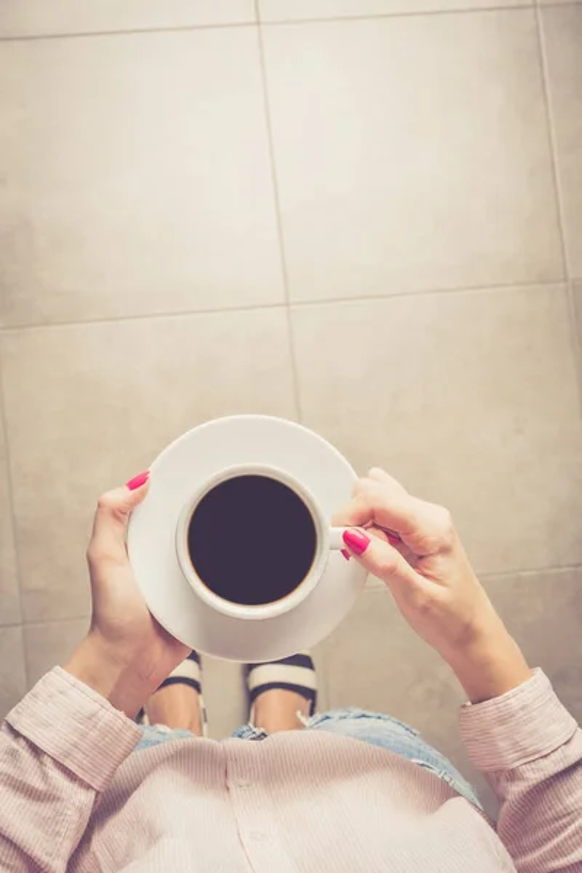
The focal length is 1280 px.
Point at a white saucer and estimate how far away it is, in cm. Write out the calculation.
Location: (166, 514)
Edges: (239, 659), (242, 415)
Span in the image = √((242 - 239)² + (659 - 415)²) = 244 px
True span ≈ 16.2 cm
Distance = focal length · true span / span in the image = 1280 · 16.2 / 244 = 85.0 cm
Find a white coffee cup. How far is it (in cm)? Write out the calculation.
Location: (313, 573)
Edges: (176, 550), (342, 539)
Span in the image = √((342 - 176)² + (550 - 539)²) = 166 px
True span ≈ 10.9 cm
Distance = focal length · true span / span in the image = 1280 · 10.9 / 166 = 84.0 cm
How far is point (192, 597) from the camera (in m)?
0.845
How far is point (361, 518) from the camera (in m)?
0.845
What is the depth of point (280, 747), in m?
0.918
